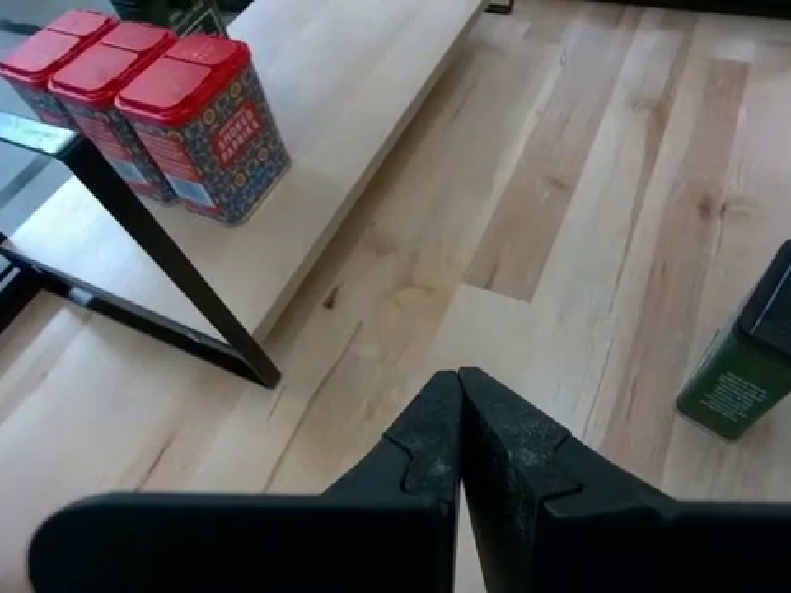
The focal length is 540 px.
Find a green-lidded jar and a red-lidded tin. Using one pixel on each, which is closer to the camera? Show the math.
Green-lidded jar: pixel (770, 351), depth ≈ 19.8 cm
Red-lidded tin: pixel (195, 107), depth ≈ 25.9 cm
Compare the depths: 19.8 < 25.9
Closer: green-lidded jar
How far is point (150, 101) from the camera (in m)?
0.257
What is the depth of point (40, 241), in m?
0.332
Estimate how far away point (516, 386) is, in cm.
28.7
